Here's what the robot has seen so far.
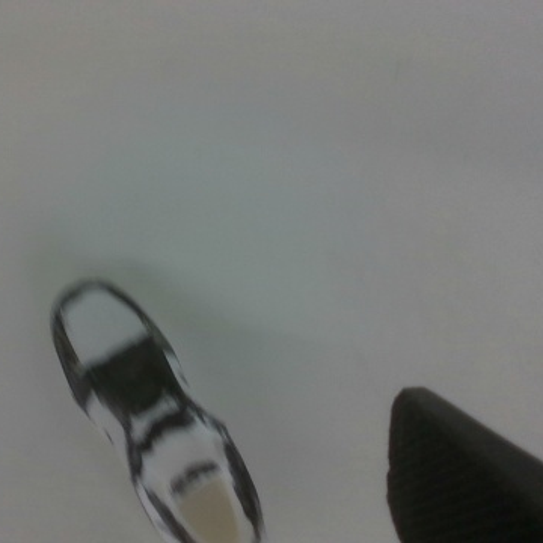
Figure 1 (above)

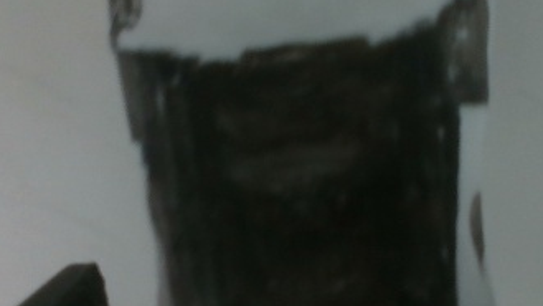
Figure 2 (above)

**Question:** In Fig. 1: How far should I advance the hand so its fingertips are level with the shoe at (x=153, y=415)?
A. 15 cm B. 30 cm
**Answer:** A

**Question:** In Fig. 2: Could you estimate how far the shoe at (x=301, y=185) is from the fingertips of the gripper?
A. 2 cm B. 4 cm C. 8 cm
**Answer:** B

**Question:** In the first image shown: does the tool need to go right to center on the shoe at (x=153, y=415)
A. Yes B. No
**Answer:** B

